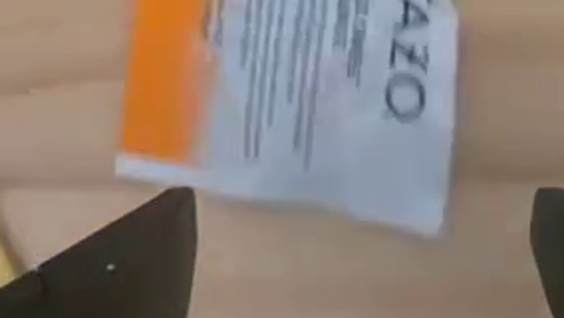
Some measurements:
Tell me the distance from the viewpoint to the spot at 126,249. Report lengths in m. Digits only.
0.081
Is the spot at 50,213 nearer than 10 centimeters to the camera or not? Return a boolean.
false
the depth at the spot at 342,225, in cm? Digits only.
15.0
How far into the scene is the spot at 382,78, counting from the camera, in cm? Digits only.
14.5
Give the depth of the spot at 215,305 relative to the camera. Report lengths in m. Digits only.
0.161
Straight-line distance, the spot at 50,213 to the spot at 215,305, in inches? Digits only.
2.0
